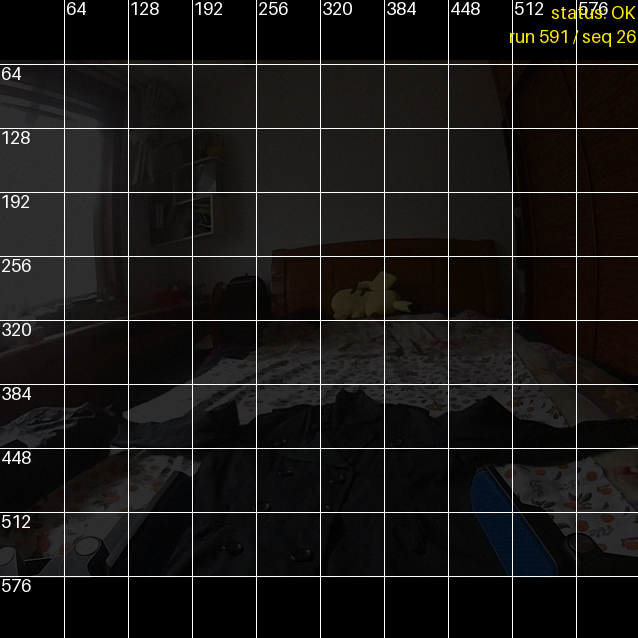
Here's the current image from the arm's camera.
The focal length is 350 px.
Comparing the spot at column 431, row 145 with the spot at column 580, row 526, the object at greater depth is the spot at column 431, row 145.
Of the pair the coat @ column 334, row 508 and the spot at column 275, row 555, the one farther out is the coat @ column 334, row 508.
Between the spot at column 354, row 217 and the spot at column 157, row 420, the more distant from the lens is the spot at column 354, row 217.
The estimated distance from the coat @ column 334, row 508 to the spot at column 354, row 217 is 2.07 metres.
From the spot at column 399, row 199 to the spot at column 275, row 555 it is 2.20 metres.
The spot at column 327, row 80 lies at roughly 2.14 metres from the camera.
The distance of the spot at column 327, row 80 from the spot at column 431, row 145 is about 0.93 metres.
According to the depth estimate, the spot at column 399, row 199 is 2.16 metres from the camera.
